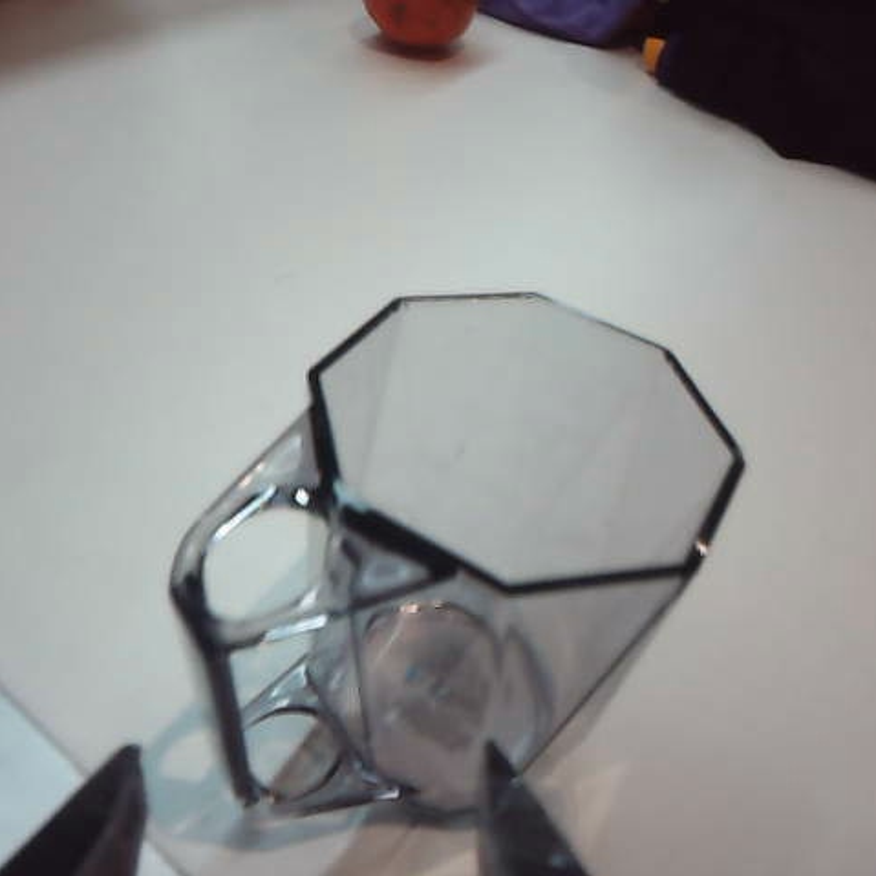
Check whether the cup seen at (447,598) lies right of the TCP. Yes
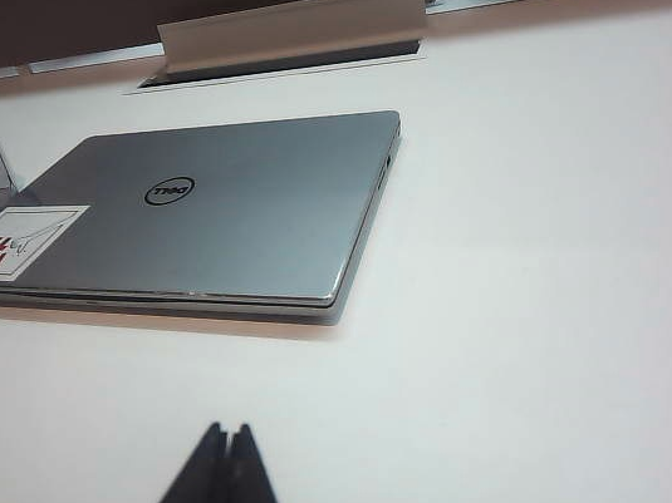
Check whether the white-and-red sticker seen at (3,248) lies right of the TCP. No
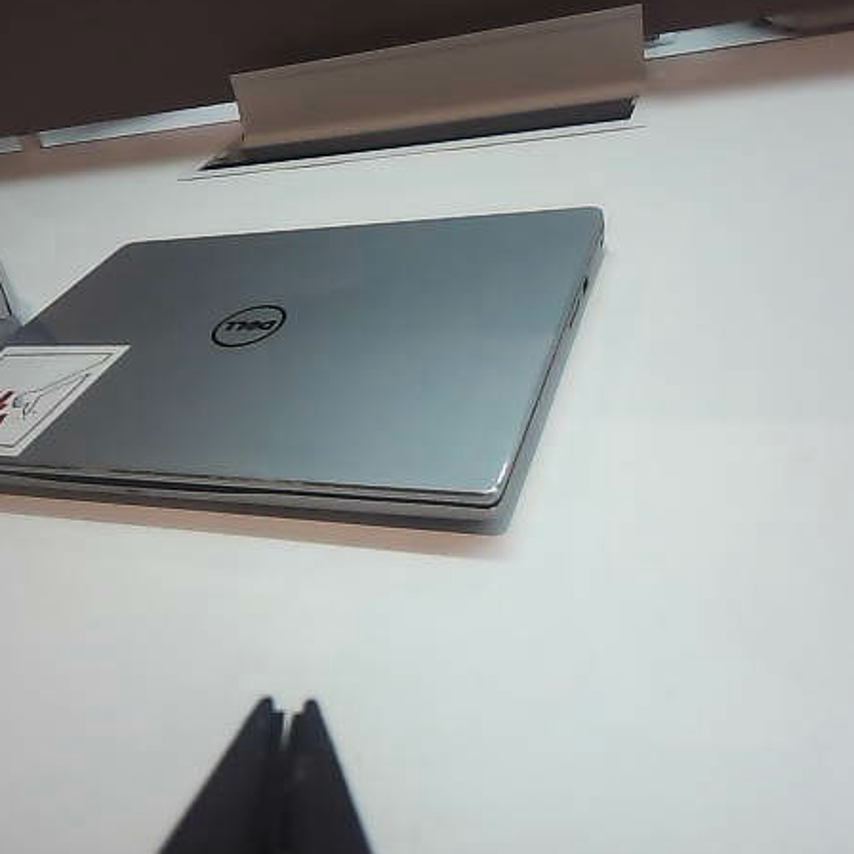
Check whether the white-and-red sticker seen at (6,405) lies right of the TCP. No
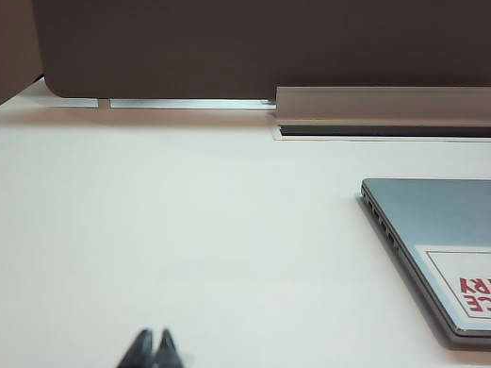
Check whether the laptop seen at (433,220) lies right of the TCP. Yes
